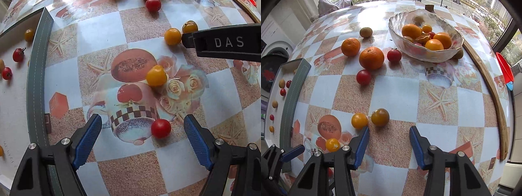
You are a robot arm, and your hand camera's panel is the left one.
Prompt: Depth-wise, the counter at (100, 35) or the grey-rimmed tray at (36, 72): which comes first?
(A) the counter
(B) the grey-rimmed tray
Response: (B) the grey-rimmed tray

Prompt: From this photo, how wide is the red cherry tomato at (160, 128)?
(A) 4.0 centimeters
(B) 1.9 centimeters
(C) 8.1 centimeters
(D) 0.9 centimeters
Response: (B) 1.9 centimeters

